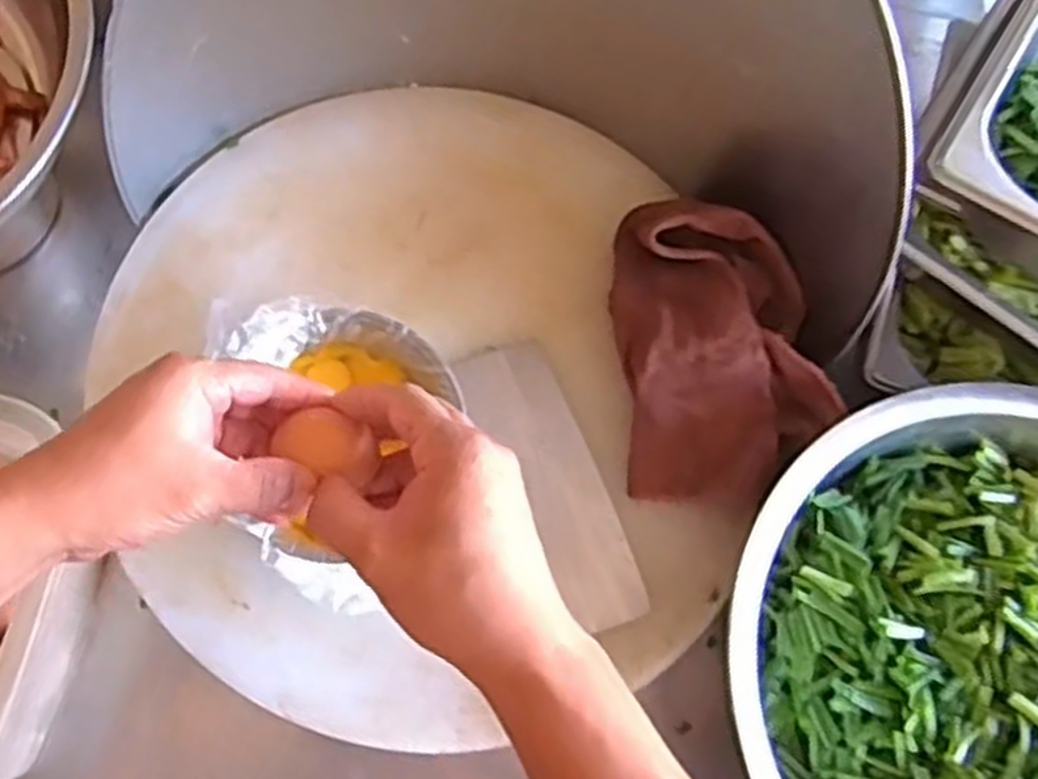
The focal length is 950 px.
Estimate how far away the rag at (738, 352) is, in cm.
63.7
